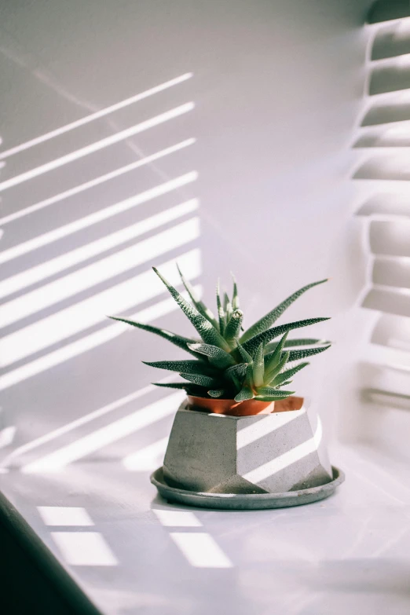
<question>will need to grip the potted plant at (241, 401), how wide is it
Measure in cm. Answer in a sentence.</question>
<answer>It measures about 16 cm.</answer>
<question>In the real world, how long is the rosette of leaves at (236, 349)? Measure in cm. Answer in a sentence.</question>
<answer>I make the rosette of leaves at (236, 349) about 16 cm.</answer>
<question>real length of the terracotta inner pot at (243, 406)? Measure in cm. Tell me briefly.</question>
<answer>Looks like 8 cm.</answer>
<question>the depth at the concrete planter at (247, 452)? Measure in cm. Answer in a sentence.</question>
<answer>The camera is 75 cm from the concrete planter at (247, 452).</answer>
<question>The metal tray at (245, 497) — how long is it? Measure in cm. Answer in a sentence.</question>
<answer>That's around 13 cm.</answer>
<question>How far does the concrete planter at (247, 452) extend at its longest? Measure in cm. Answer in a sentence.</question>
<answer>It measures roughly 11 cm.</answer>
